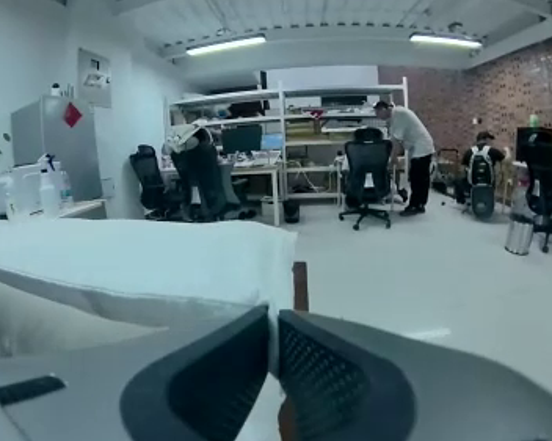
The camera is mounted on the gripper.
I'd like to know which is nearer the camera: the spot at pixel (325, 77) or the spot at pixel (132, 61).
Answer: Comparing the spot at pixel (325, 77) and the spot at pixel (132, 61), the smaller distance from the camera belongs to the spot at pixel (132, 61).
Tell me how far it is between the spot at pixel (325, 77) and the spot at pixel (162, 16). (Unit: metres)
Answer: The distance from the spot at pixel (325, 77) to the spot at pixel (162, 16) is 3.66 meters.
Tell me the distance from the camera to the spot at pixel (330, 222). (Unit: metres)
Answer: The spot at pixel (330, 222) appears at a camera distance of 2.89 meters.
Quick one: depth of the spot at pixel (254, 131)? (Unit: metres)
Answer: The spot at pixel (254, 131) sits 3.08 meters from the camera.
